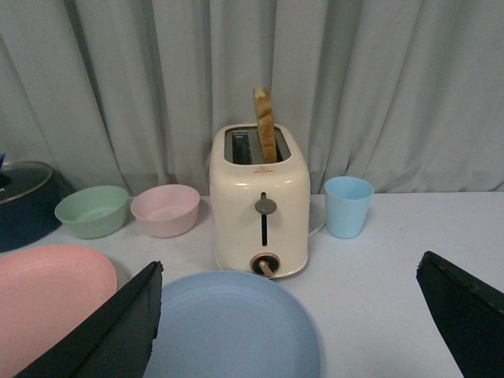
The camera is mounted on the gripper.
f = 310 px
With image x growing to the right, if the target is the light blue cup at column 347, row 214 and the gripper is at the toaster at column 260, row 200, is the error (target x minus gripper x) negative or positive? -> positive
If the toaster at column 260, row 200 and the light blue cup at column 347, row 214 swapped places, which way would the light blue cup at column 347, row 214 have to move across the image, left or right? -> left
